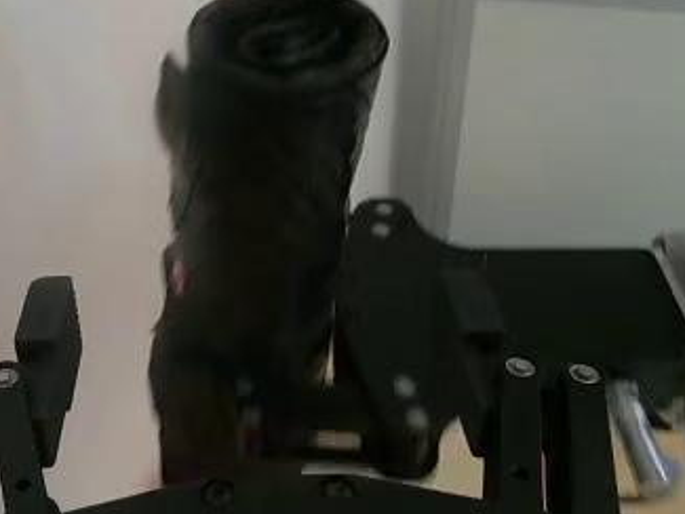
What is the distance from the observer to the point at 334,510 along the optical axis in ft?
0.422

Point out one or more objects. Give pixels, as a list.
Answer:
- bag (277, 184)

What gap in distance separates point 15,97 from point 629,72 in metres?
0.778

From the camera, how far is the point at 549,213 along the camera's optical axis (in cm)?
99.6

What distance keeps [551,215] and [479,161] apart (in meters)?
0.104

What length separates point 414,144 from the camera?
1.004m

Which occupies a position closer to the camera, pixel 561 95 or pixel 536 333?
pixel 536 333

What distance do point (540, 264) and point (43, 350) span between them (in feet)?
0.498

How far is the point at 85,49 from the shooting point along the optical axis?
1.041ft

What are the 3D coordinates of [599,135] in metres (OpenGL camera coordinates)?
(0.280, 0.134, -0.953)

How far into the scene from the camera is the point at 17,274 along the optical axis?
304mm

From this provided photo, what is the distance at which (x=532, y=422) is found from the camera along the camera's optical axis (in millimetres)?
154

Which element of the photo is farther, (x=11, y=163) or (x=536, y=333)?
(x=11, y=163)

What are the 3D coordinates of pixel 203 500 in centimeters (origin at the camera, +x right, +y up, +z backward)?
(-2.2, -3.8, -12.7)

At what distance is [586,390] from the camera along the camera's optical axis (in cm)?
16.0

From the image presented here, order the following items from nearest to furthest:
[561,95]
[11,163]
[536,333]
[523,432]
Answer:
[523,432] < [536,333] < [11,163] < [561,95]

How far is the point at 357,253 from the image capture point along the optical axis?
0.807 ft

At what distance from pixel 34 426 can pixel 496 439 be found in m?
0.085
